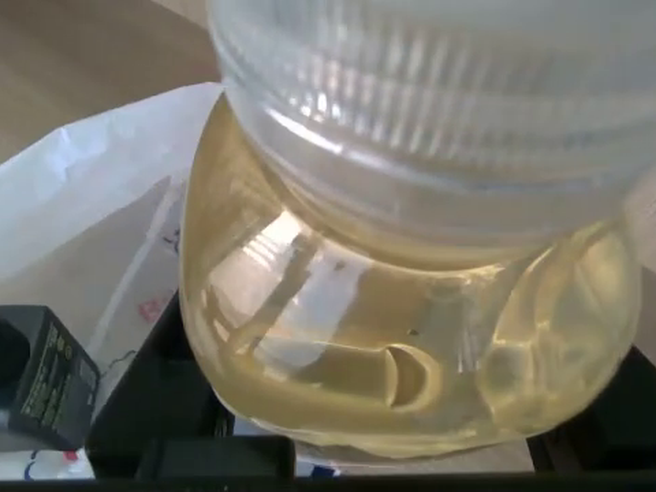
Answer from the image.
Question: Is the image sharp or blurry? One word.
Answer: Blurry

Question: Please estimate how far pixel (19, 205) lies from pixel (137, 217). Report lengths in centimetres.
Answer: 12.2

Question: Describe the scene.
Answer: A clear container with a ribbed, translucent lid and pale yellow liquid inside fills most of the view. Behind it are a whitish, translucent plastic sheet or bag and a light brown surface. Black parts run along the bottom, and a dark object with small printed text sits at the lower left.

Question: What distance separates the bag at (40, 205) from pixel (107, 227)? Report lengths in centimetres.
Answer: 10.3

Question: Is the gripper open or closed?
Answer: The gripper looks open, with its black parts spread apart on either side of the container.

